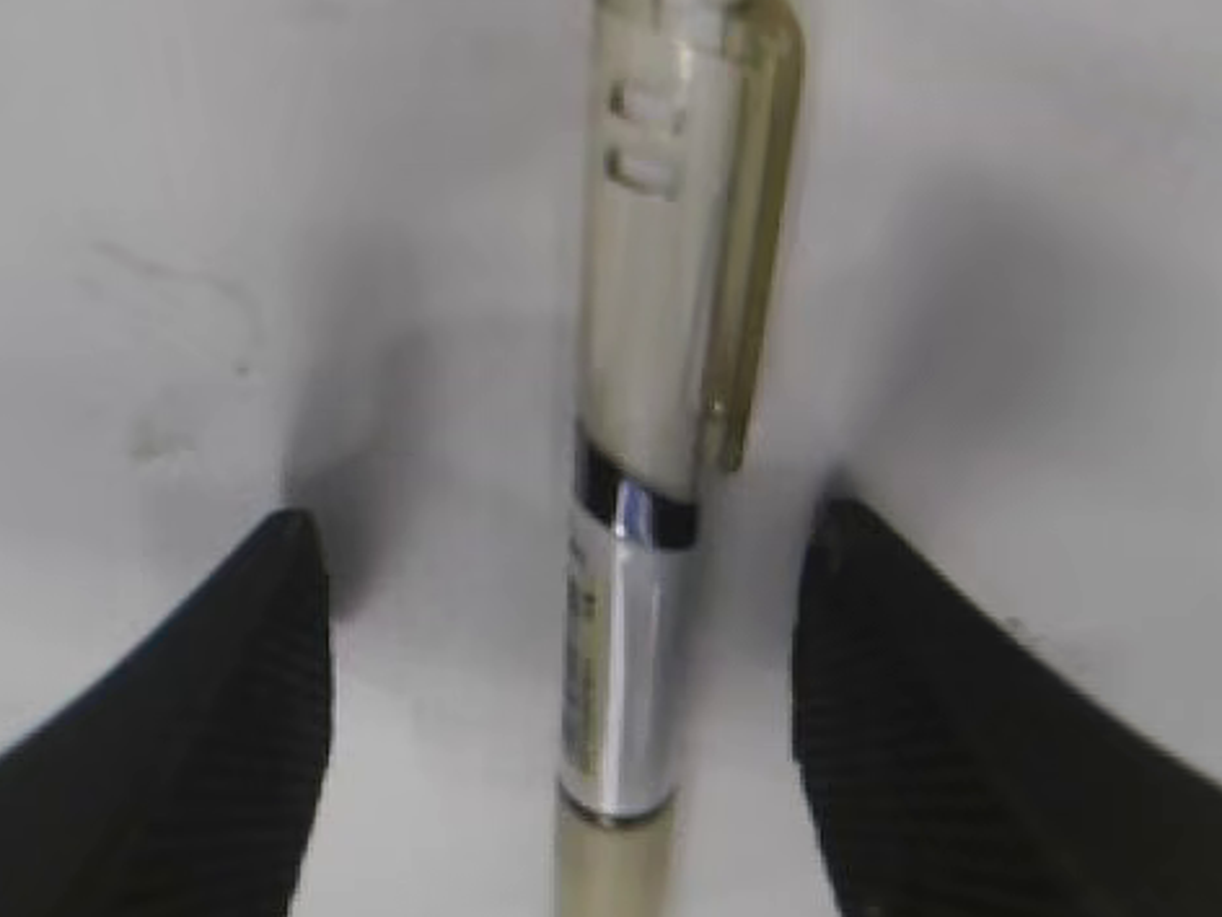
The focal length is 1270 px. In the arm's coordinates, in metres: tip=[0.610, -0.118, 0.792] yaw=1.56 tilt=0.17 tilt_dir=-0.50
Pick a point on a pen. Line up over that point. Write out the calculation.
Pen: pixel (645, 485)
Where the gripper would land: (554, 544)
Offset right in the picture ≈ 0.008 m
Offset up in the picture ≈ 0.017 m
Picture right, in the arm's axes = (cos(yaw), sin(yaw)) = (cos(1.56), sin(1.56)) = (0.011, 1.000)
Picture up, in the arm's axes = (-sin(yaw), cos(yaw)) = (-1.000, 0.011)
Move = offset right · picture right + offset up · picture up = 0.008 · (0.011, 1.000) + 0.017 · (-1.000, 0.011) = (-0.017, 0.008) m
Goal = tip + move = (0.610, -0.118) + (-0.017, 0.008) = (0.593, -0.110) m
Distance to move = √((-0.017)² + 0.008²) = 0.019 m
Lined up before the move (within 0.02 m)? 0.019 < 0.02, so yes
